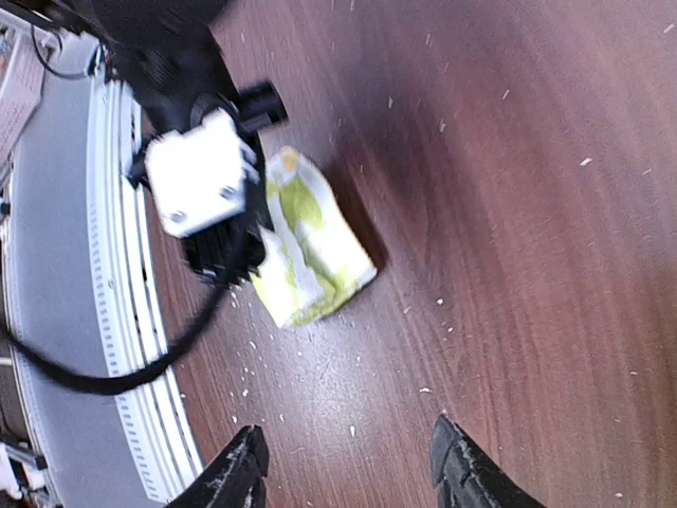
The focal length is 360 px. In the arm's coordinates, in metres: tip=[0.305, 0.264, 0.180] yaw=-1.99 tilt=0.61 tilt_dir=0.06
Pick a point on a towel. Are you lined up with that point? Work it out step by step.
Towel: pixel (315, 265)
Where the gripper would land, going straight down: (421, 351)
Error right in the picture ≈ -0.073 m
Error up in the picture ≈ 0.065 m
Picture right, in the arm's axes = (cos(yaw), sin(yaw)) = (cos(-1.99), sin(-1.99)) = (-0.407, -0.913)
Picture up, in the arm's axes = (-sin(yaw), cos(yaw)) = (0.913, -0.407)
Move = error right * picture right + error up * picture up = -0.073 * (-0.407, -0.913) + 0.065 * (0.913, -0.407) = (0.089, 0.040) m
New position = tip + move = (0.305, 0.264) + (0.089, 0.040) = (0.394, 0.304) m
Distance to move = sqrt(0.089^2 + 0.040^2) = 0.098 m
Lined up (within 0.02 m)? 0.098 >= 0.02, so no
